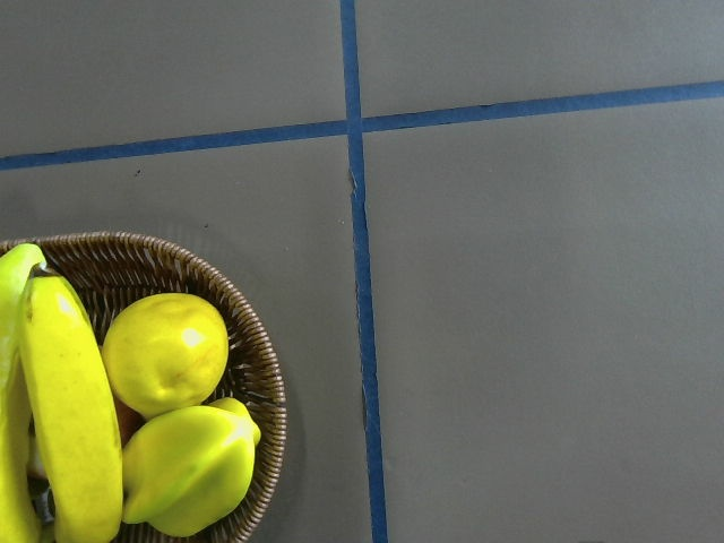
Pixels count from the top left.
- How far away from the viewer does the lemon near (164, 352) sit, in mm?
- 287 millimeters.
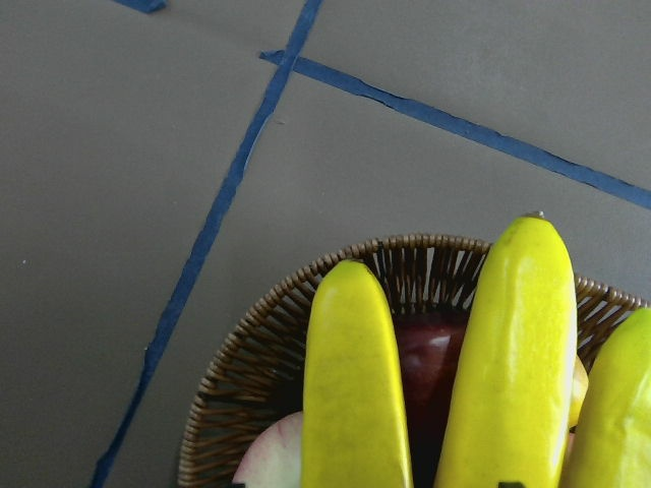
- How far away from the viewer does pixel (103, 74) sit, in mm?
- 289 millimeters.
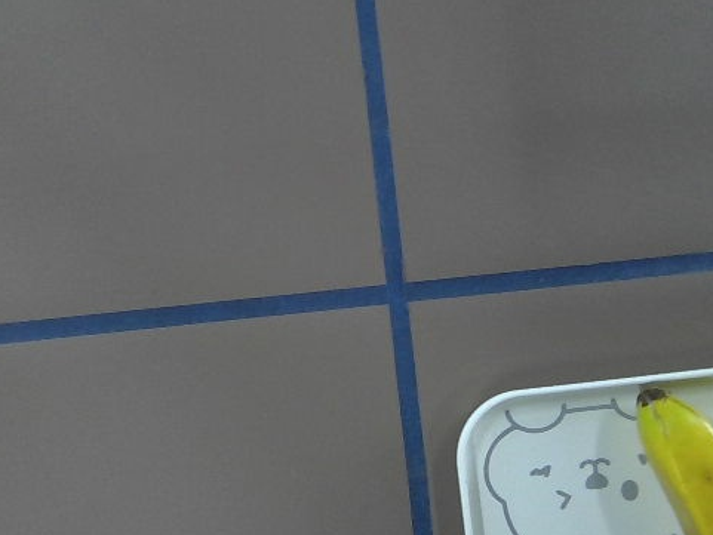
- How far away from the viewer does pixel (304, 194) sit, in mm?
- 346 millimeters.
